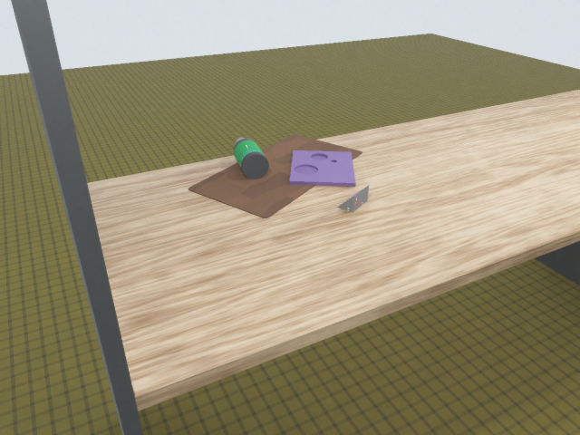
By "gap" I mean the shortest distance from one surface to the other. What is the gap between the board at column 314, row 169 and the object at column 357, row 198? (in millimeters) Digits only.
37
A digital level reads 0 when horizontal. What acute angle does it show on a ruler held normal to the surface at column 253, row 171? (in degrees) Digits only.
0
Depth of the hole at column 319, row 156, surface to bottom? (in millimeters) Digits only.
7
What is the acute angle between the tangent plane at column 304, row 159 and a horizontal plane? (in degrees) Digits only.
0
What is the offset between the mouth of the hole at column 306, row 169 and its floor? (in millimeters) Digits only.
5
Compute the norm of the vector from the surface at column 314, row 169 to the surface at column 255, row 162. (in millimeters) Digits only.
139
